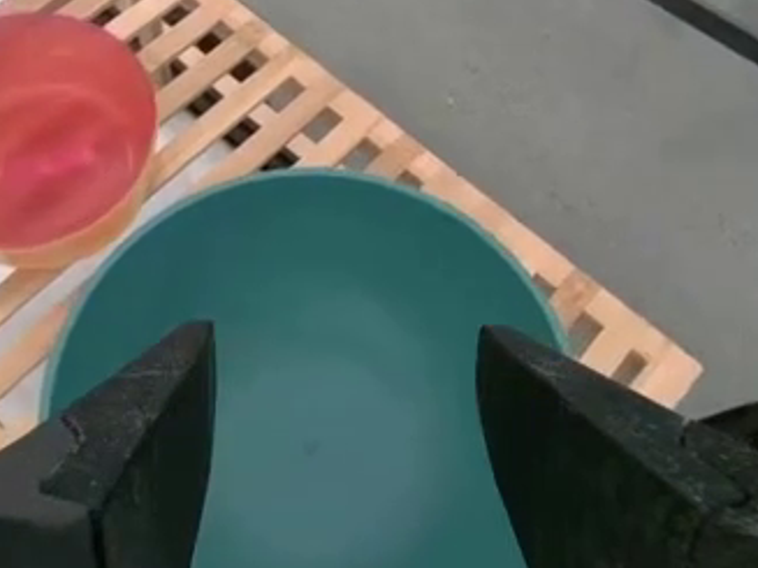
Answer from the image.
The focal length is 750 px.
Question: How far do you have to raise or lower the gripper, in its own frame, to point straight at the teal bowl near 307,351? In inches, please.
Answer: Move 3.2 inches down.

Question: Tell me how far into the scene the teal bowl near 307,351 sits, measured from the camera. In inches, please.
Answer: I'd estimate 10.6 inches.

